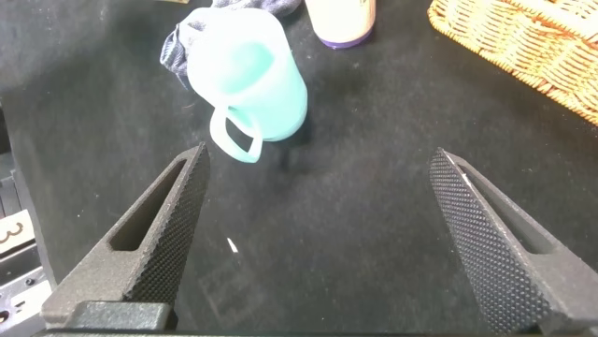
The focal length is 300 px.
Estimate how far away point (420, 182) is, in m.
0.243
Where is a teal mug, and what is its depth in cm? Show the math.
Pixel: (244, 74)
Edges: (206, 100), (294, 64)
Size in pixels = √((294 − 206)² + (100 − 64)²) = 95 px
Real size ≈ 7.3 cm
Depth = focal length × real size / size in pixels = 300 × 7.3 / 95 = 23.1 cm
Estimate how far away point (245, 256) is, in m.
0.270
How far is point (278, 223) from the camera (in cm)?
26.9
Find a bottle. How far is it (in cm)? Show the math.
Pixel: (343, 18)
Edges: (312, 24), (373, 24)
Size in pixels = 373 − 312 = 61 px
Real size ≈ 5.8 cm
Depth = focal length × real size / size in pixels = 300 × 5.8 / 61 = 28.5 cm
